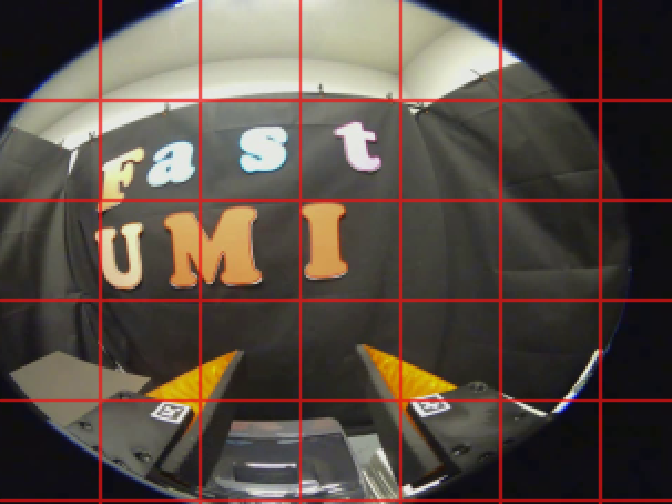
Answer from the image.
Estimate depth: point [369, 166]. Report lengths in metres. About 0.916 m
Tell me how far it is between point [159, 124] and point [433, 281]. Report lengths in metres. About 1.611 m
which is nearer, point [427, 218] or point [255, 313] Point [255, 313]
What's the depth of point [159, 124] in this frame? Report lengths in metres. About 0.733 m
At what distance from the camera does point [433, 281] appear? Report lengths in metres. About 0.935 m
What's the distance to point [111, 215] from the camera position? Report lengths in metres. About 0.657 m
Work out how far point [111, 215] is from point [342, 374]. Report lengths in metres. About 1.341 m
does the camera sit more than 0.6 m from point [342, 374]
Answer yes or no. Yes
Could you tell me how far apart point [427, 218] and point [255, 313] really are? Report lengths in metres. About 0.838 m
